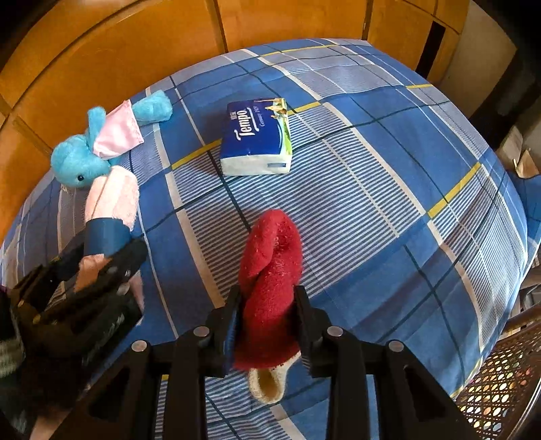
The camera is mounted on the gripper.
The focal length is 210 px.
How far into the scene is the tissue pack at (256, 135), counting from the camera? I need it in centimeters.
~14.1 cm.
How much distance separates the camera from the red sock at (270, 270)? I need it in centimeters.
~10.1 cm.
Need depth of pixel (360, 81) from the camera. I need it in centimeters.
~20.1 cm.
